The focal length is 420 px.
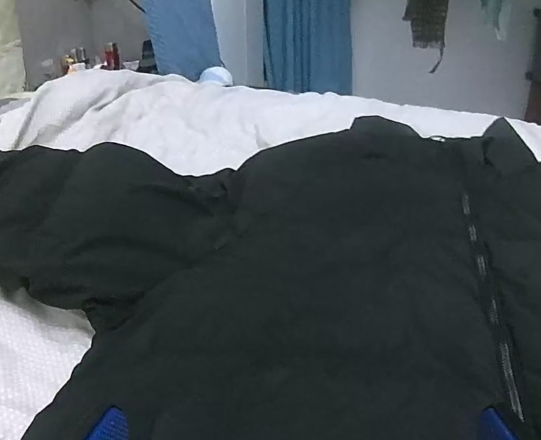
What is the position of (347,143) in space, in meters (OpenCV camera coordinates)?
(0.083, -0.085, 0.448)

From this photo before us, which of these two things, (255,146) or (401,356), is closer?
(401,356)

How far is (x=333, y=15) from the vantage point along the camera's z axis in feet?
6.068

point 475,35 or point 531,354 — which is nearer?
point 531,354

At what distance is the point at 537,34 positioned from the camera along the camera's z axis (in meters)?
1.709

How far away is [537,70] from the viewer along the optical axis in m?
1.742

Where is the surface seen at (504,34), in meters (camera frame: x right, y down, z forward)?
(0.872, -0.761, 1.329)

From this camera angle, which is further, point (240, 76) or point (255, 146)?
point (240, 76)

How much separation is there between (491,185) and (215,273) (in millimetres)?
296

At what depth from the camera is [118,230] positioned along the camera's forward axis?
12.36 inches

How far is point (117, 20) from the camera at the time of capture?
49.29 inches

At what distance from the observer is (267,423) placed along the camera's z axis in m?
0.192

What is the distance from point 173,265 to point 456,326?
0.681 ft

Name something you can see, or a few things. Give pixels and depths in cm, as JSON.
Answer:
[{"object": "black puffer jacket", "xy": [379, 263], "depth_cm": 30.3}]

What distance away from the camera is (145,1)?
85.4 cm

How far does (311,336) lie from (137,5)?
1.337 metres

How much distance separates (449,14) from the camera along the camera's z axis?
5.956 ft

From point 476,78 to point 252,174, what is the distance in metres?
2.053
